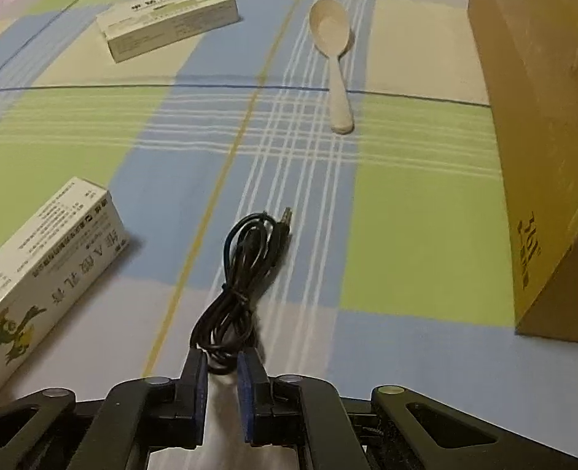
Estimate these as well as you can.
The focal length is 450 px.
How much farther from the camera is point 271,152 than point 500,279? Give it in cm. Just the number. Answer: 6.4
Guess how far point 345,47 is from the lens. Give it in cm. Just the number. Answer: 33.9
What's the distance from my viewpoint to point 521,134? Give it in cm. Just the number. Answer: 21.4
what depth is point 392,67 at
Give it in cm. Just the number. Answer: 32.7
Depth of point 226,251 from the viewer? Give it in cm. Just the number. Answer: 22.0
